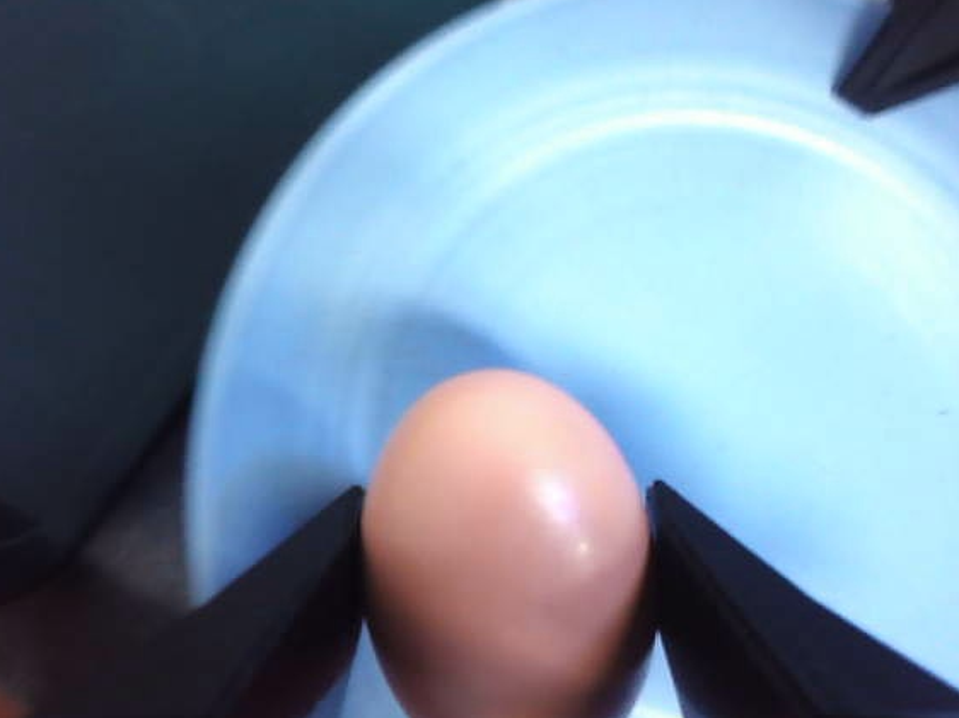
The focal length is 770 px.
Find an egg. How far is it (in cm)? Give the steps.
Position in the image: (507, 531)
Edges: (364, 549), (649, 549)
Span in pixels = 649 - 364 = 285 px
Actual span ~ 4.0 cm
Depth = focal length * actual span / span in pixels = 770 * 4.0 / 285 = 10.8 cm
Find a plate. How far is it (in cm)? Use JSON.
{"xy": [610, 190], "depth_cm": 18.3}
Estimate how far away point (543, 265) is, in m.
0.181
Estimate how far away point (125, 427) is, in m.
0.206
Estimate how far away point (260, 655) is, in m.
0.079
